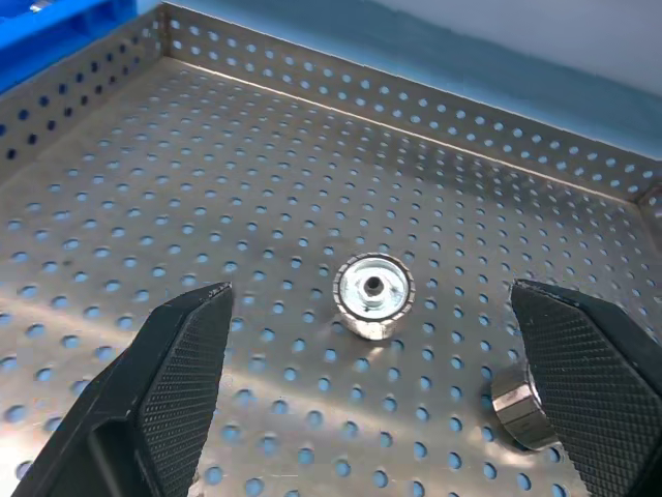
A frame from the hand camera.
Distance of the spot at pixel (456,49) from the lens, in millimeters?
493 mm
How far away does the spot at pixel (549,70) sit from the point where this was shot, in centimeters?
51.2 cm
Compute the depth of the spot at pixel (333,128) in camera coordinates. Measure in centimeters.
32.3 cm
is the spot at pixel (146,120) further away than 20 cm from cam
yes
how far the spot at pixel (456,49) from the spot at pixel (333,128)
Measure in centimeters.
27.4 cm
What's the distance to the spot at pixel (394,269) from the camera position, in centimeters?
20.0 cm
